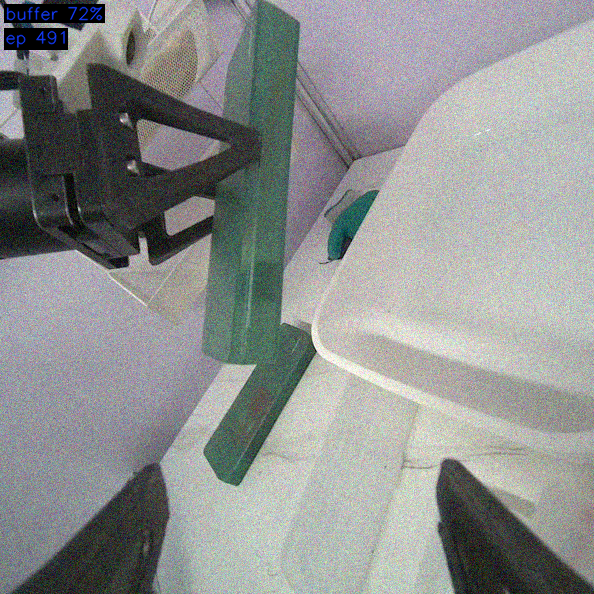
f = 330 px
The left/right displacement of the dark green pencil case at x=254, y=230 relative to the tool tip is twenty-four millimetres to the left.
